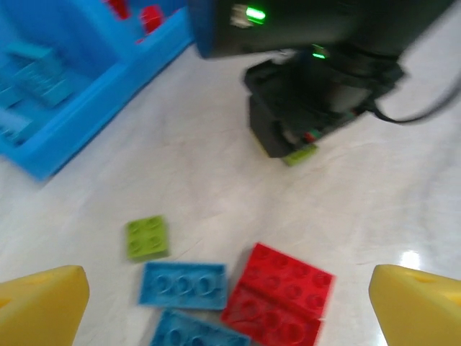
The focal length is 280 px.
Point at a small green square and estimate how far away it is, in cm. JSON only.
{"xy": [148, 238], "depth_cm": 22.9}
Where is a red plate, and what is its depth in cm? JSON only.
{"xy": [277, 295], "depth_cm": 19.9}
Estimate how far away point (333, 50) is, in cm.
15.1
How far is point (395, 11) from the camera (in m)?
0.118
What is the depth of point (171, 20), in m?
0.327
